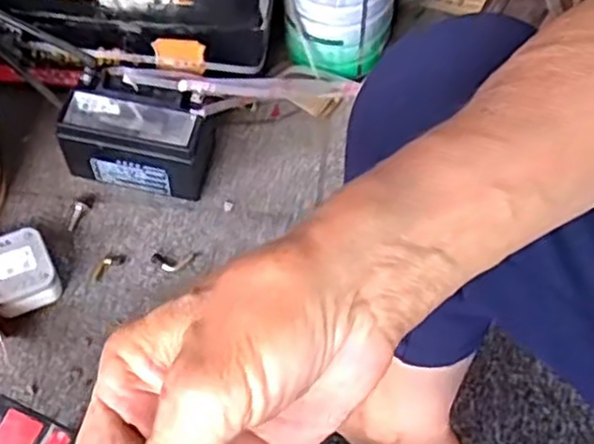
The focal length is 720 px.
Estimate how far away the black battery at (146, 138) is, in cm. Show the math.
Edge pixels: (56, 126), (212, 160)
Physical size ≈ 17.2 cm
Apparent size = √((212 − 56)² + (160 − 126)²) = 160 px
Depth = focal length × physical size / apparent size = 720 × 17.2 / 160 = 77.4 cm
